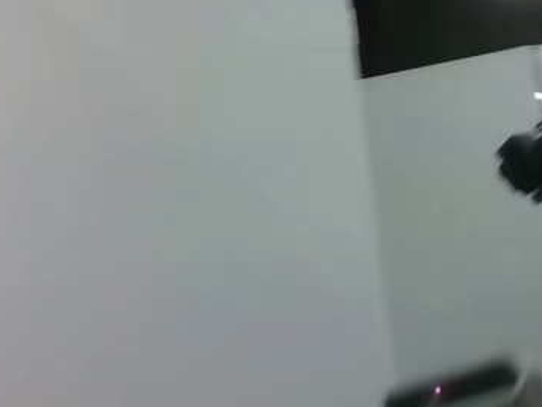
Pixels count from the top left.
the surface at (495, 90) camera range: 1.56 m
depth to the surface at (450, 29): 4.92 m
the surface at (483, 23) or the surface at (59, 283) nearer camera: The surface at (59, 283)
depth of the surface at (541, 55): 1.57 m
